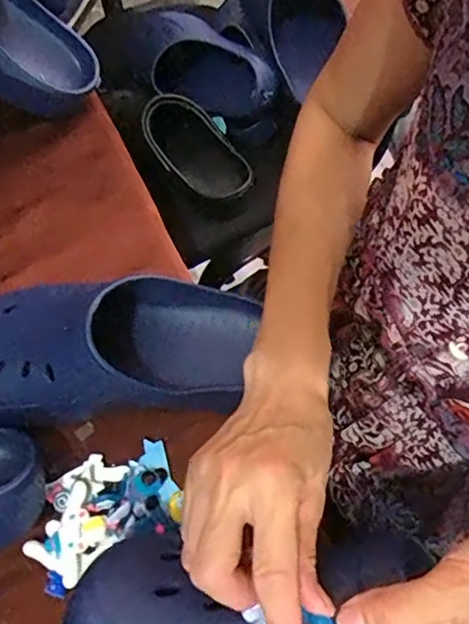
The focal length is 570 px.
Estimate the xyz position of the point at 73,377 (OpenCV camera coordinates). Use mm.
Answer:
(-111, 45, 396)

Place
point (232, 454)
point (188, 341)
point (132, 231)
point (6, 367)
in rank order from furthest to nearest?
point (132, 231) → point (188, 341) → point (6, 367) → point (232, 454)

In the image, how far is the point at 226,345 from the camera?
17.64 inches

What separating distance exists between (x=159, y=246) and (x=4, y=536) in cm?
26.2

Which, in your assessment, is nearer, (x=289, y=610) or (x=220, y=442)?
(x=289, y=610)

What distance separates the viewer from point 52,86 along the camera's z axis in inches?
22.60

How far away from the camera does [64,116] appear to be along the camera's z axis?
0.599 m

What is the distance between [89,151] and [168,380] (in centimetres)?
26.6

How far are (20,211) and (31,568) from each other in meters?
0.321

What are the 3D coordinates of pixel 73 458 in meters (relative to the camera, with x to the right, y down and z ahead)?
(-0.124, 0.113, 0.443)

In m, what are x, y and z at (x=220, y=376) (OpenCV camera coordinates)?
(-0.010, 0.050, 0.447)

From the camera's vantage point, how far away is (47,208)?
55.3 cm

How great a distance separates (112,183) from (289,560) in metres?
0.410

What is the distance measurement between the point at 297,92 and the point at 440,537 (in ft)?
1.944

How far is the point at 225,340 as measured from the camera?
0.448 m

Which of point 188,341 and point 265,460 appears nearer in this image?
point 265,460

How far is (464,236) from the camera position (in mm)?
266

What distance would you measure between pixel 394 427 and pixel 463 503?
0.232 feet

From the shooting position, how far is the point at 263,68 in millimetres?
739

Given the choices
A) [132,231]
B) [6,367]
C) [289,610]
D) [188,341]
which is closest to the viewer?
[289,610]

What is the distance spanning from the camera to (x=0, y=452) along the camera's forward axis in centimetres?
41.1

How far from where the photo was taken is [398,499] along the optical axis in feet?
1.525

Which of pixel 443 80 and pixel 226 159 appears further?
pixel 226 159
